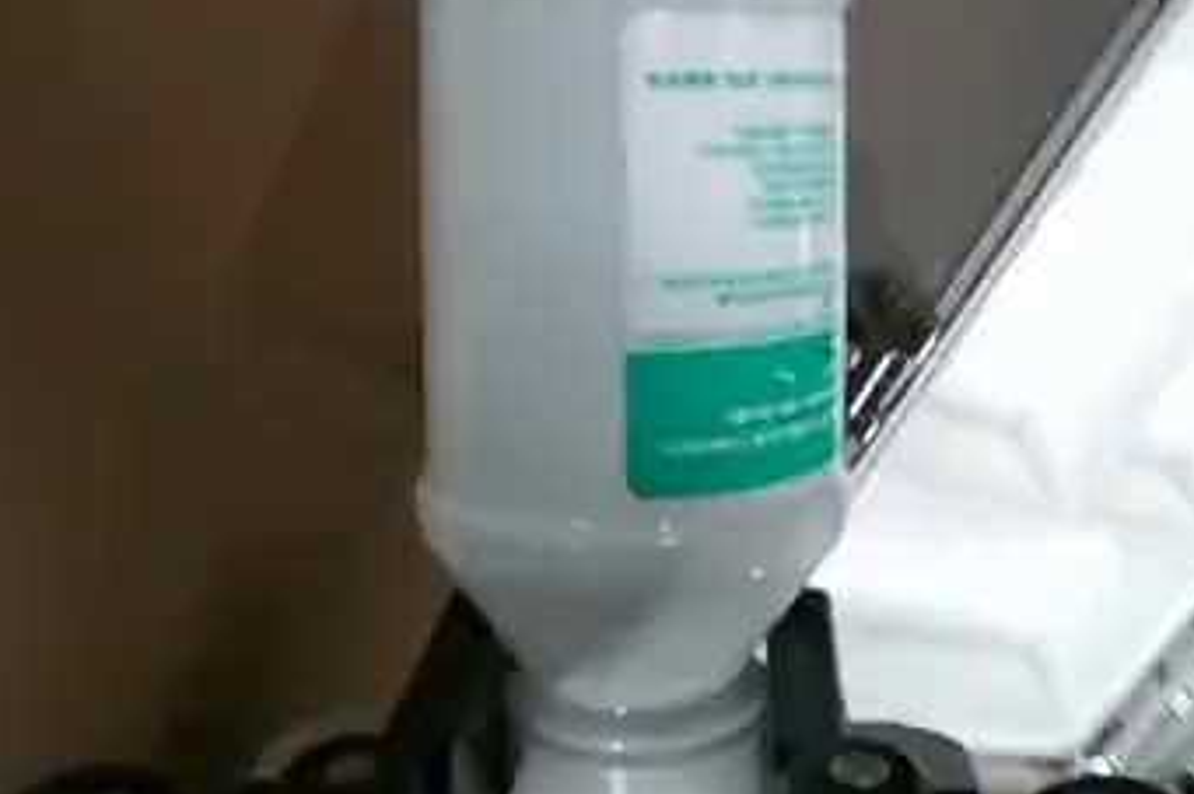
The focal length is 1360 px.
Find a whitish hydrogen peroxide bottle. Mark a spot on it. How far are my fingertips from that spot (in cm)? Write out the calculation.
Where the fingertips would meet: pixel (645, 655), depth ≈ 15.6 cm
Whitish hydrogen peroxide bottle: pixel (628, 494), depth ≈ 12.2 cm
Ahead = object depth - fingertip depth = 12.2 - 15.6 = -3.4 cm
Right of the fingertips ≈ 0.0 cm
Down from the fingertips ≈ -2.6 cm
Straight-line distance = sqrt(ahead^2 + right^2 + down^2) = sqrt((-3.4)^2 + 0.0^2 + (-2.6)^2) = 4.3 cm
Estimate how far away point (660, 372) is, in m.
0.122
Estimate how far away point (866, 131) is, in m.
0.341
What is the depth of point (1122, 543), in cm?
39.5
